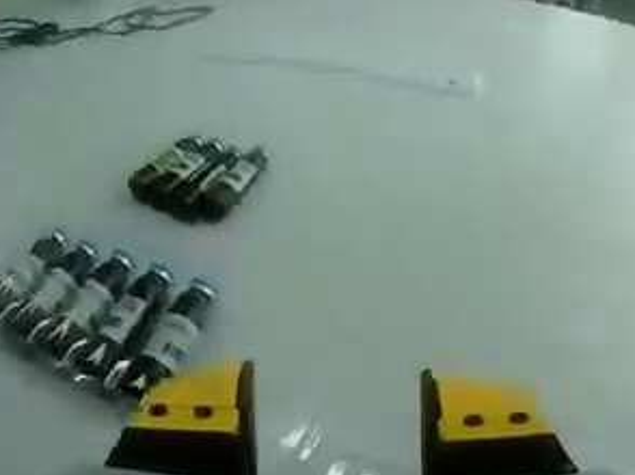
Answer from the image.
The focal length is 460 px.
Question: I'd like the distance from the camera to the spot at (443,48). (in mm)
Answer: 528

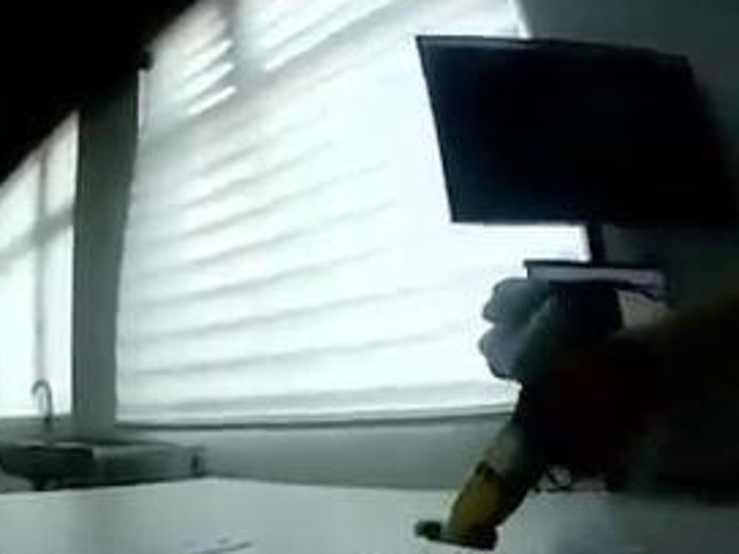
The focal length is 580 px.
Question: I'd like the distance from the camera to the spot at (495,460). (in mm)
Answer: 415

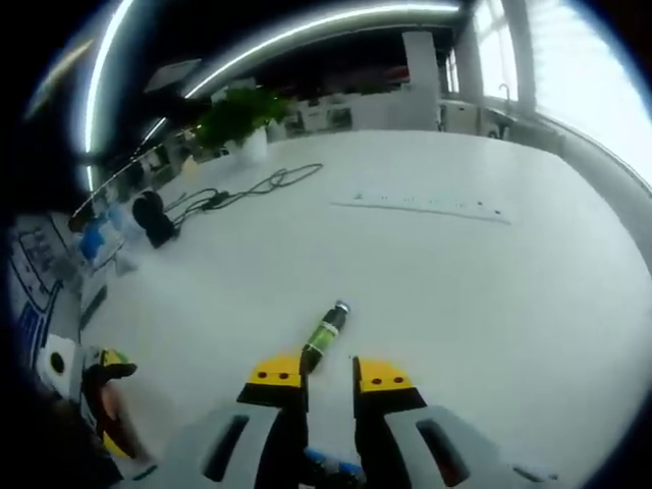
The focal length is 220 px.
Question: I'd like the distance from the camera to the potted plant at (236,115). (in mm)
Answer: 534

